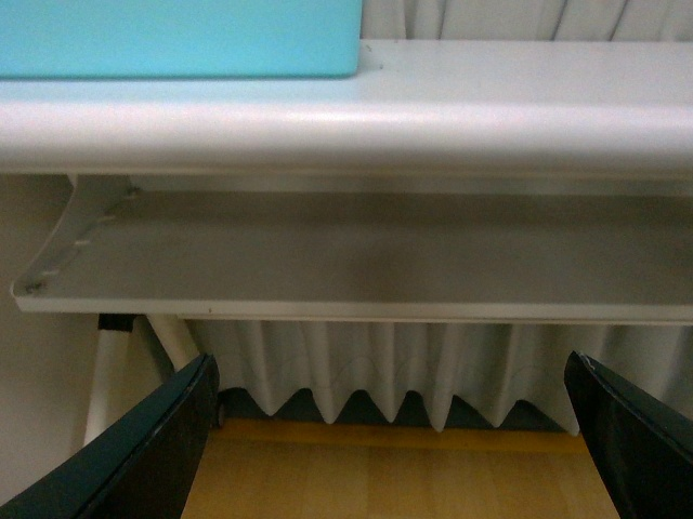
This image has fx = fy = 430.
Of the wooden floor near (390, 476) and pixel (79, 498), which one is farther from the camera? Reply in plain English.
The wooden floor near (390, 476) sits farther back.
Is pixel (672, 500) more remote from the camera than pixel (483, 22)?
no
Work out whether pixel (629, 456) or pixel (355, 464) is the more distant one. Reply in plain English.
Pixel (355, 464) is the farther one.
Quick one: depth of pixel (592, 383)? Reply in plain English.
About 3.5 in.
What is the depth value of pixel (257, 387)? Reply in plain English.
It's roughly 33.5 in from the lens.
